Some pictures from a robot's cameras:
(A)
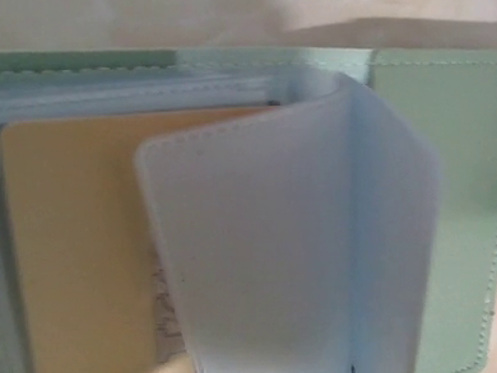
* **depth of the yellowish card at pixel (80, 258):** 3.4 inches
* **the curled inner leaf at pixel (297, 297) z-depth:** 3.6 inches
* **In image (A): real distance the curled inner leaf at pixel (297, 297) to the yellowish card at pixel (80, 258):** 1.5 inches
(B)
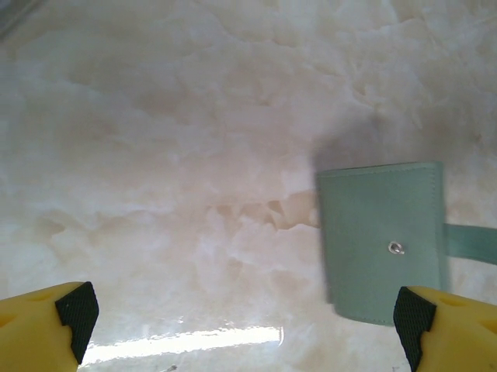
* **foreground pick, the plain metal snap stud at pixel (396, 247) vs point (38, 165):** point (38, 165)
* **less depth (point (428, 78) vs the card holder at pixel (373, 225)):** the card holder at pixel (373, 225)
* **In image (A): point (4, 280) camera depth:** 3.4 inches
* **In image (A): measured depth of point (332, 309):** 3.7 inches
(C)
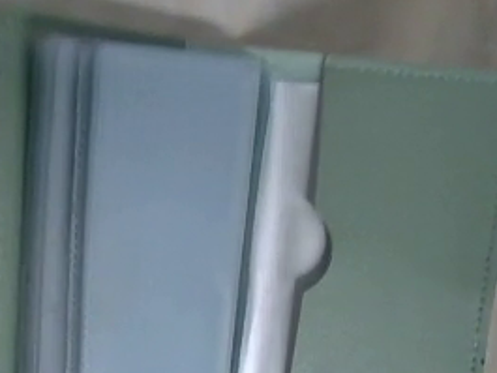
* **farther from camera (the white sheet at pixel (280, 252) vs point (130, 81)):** the white sheet at pixel (280, 252)
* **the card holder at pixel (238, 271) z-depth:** 7.7 inches
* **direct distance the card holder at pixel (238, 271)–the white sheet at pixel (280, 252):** 0.5 inches
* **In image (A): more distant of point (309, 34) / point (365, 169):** point (309, 34)
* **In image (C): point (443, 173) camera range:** 8.1 inches
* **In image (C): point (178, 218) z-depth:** 6.9 inches
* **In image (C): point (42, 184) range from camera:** 5.9 inches
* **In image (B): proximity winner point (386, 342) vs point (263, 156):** point (263, 156)
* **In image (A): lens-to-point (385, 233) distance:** 3.3 inches
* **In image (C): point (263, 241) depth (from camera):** 7.8 inches
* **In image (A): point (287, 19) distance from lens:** 4.2 inches
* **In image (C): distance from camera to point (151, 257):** 6.8 inches
